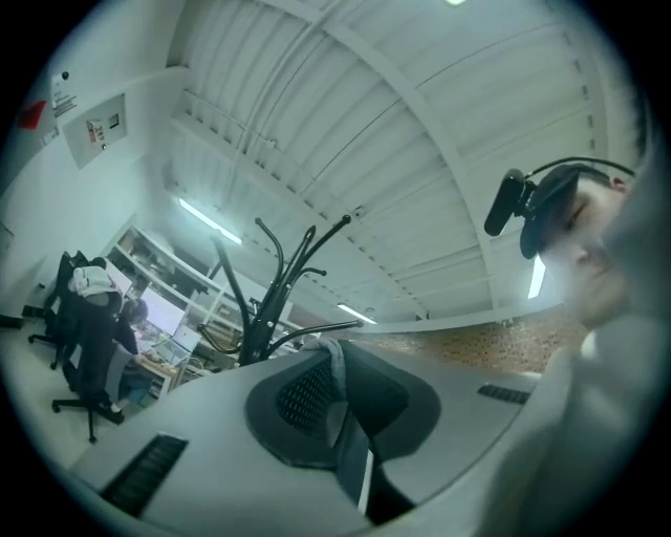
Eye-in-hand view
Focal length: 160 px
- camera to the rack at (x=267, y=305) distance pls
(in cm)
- The z-distance from the camera to the rack at (x=267, y=305) is 32.0 centimeters.
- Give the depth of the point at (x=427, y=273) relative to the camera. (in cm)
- In camera coordinates, the point at (x=427, y=273) has a depth of 228.0 centimeters.
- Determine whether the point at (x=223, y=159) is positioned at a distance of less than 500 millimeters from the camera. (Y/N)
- N
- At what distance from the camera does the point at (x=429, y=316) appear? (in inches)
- Seen from the camera, the point at (x=429, y=316) lies at a depth of 130.3 inches.
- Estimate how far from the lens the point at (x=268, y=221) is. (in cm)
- The distance from the camera to the point at (x=268, y=221) is 221.5 centimeters.
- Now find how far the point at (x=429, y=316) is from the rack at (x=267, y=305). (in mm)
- Straight-line distance, the rack at (x=267, y=305) to the point at (x=429, y=316): 3925 millimeters.
